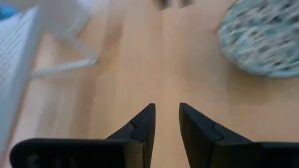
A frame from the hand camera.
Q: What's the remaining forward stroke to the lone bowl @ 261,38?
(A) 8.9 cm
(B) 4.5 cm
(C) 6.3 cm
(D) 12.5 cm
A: D
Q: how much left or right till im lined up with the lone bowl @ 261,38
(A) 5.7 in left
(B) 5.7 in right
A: B
